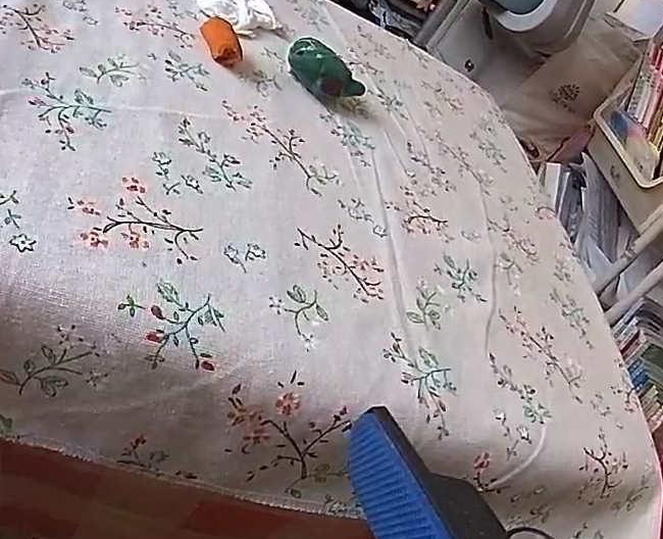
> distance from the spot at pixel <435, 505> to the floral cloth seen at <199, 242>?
Roughly 7.7in
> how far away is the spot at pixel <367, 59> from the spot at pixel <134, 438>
Roughly 17.1in
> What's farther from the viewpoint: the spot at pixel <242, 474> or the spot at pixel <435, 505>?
The spot at pixel <242, 474>
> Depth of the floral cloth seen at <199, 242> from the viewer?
Roughly 10.4in
